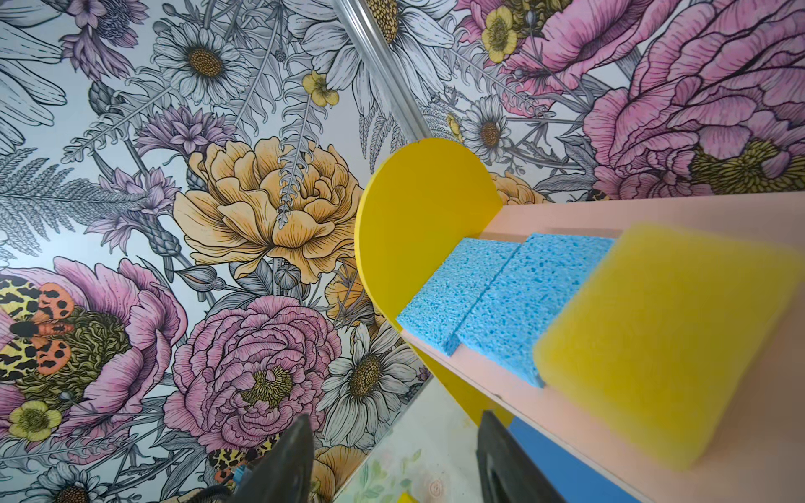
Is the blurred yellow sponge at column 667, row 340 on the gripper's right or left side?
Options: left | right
right
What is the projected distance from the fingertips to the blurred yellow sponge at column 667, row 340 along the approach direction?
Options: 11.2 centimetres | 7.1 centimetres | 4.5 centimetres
4.5 centimetres
